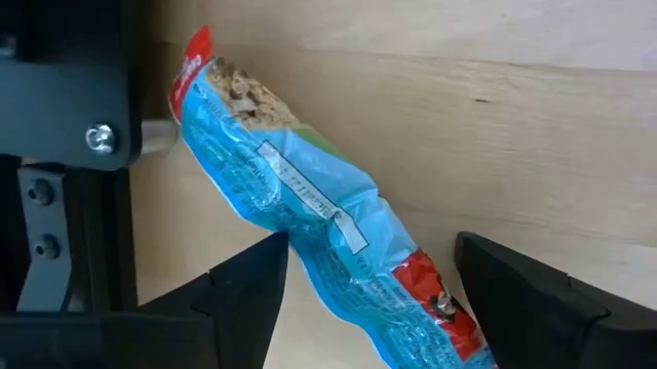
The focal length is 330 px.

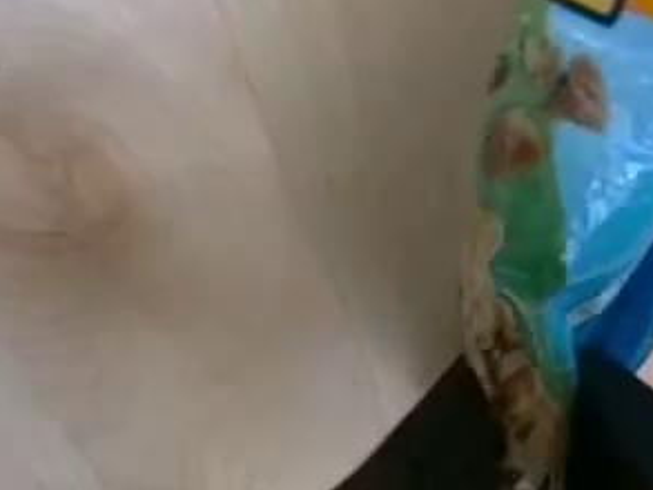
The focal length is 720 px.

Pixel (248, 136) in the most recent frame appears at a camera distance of 10.4 centimeters.
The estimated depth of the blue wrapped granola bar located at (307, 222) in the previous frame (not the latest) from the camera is 9.4 centimeters.
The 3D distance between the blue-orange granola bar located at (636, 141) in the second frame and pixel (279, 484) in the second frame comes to 8.4 centimeters.
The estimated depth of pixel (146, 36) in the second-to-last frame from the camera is 12.3 centimeters.
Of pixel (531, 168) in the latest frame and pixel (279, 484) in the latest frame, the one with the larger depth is pixel (279, 484) in the latest frame.
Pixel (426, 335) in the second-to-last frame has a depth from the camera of 9.1 centimeters.
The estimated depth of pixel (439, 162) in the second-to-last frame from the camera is 10.8 centimeters.
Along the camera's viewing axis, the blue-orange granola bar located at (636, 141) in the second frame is 7.5 centimeters out.
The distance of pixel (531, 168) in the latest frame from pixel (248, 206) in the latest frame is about 4.5 centimeters.
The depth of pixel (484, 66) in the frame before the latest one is 9.9 centimeters.
